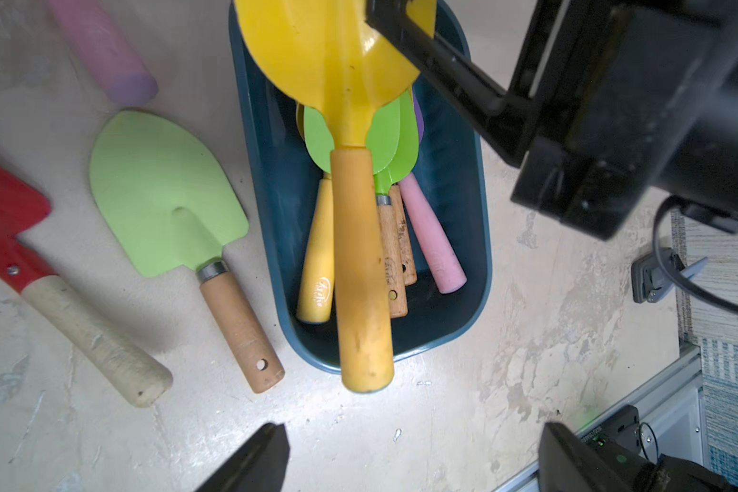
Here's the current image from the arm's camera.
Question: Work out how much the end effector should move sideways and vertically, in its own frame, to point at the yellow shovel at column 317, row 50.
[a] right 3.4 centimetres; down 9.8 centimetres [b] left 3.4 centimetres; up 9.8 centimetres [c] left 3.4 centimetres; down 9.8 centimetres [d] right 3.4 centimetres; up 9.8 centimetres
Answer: [b] left 3.4 centimetres; up 9.8 centimetres

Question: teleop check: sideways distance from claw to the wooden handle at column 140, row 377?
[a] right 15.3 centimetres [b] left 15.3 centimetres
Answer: [b] left 15.3 centimetres

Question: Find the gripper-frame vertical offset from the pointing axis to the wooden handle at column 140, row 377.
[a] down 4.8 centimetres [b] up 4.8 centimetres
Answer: [a] down 4.8 centimetres

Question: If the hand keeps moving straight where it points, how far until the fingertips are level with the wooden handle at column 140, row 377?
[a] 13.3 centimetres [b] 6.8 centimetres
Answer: [b] 6.8 centimetres

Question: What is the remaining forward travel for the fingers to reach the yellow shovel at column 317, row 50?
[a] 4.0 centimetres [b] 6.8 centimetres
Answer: [b] 6.8 centimetres

